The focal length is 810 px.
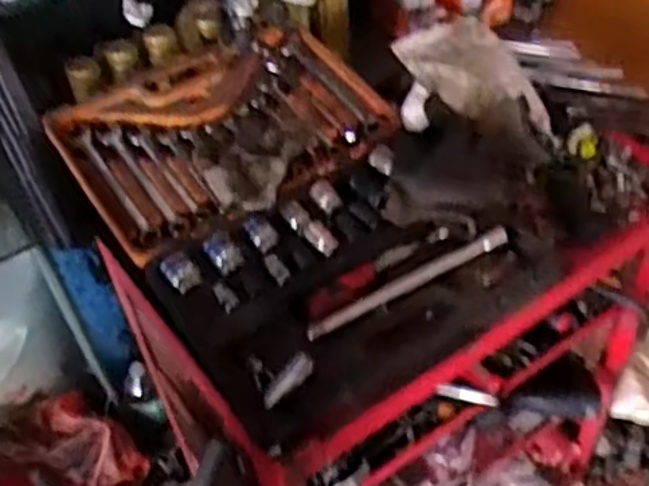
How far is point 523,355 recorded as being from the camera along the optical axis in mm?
1107

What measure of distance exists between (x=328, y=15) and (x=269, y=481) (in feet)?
2.720

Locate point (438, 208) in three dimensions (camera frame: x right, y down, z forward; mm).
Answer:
(129, -37, 918)

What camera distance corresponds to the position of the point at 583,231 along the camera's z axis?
0.968 meters

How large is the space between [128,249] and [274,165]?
0.206m

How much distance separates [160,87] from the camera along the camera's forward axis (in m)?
1.228

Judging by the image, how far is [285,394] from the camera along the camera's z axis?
31.26 inches

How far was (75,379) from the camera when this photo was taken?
175.3 cm

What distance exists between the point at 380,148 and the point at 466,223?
0.185 m

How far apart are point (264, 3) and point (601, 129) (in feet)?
1.731

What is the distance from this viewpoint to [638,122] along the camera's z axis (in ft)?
3.657

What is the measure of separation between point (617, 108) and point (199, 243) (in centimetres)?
59.4

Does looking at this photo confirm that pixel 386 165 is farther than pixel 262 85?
No

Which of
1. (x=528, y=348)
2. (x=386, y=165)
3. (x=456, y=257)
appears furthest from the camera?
(x=528, y=348)

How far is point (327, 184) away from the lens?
3.284ft

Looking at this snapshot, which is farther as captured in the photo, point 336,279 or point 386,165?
point 386,165

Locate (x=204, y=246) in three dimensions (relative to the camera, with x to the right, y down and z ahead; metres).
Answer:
(-0.141, 0.005, 0.957)

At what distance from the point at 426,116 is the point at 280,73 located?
24.1 centimetres

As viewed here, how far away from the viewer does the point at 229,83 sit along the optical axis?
1166 mm

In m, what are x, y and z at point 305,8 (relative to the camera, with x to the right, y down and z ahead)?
(-0.030, -0.371, 1.333)

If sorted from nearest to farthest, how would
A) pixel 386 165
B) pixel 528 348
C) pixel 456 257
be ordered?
pixel 456 257 → pixel 386 165 → pixel 528 348

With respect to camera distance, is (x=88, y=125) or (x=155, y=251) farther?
(x=88, y=125)

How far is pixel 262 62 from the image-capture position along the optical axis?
1.182 meters
